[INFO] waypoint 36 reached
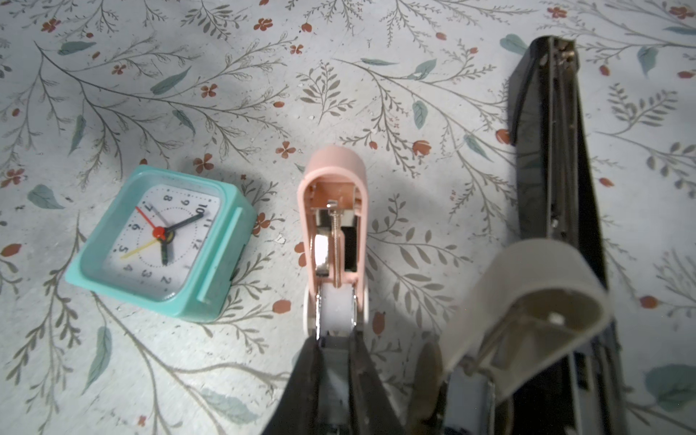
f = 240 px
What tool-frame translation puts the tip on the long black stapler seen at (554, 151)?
right: 11.0 centimetres; up: 5.8 centimetres; forward: 5.7 centimetres
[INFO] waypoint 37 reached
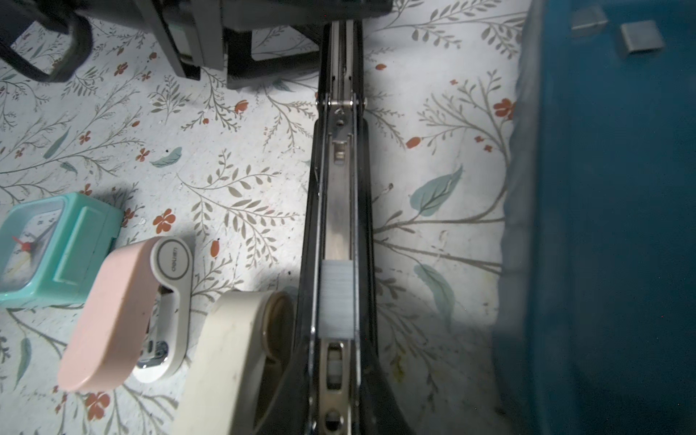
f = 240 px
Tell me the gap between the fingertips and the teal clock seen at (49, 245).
17.2 centimetres
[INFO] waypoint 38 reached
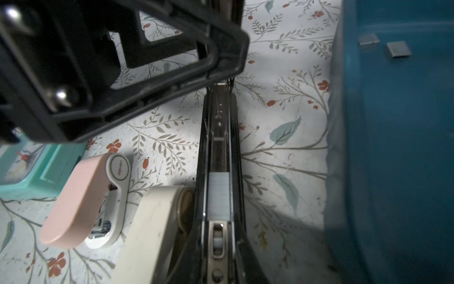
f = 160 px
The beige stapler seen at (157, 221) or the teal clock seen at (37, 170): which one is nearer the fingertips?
the beige stapler
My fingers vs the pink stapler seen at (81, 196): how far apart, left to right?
left: 8.9 centimetres
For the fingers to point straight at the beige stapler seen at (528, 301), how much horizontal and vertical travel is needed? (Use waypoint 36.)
right: 5.0 centimetres; up: 4.0 centimetres
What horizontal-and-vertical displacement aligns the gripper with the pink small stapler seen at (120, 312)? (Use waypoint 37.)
left: 9.1 centimetres; up: 0.4 centimetres
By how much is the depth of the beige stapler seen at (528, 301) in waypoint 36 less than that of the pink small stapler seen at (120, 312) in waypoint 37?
4.3 centimetres
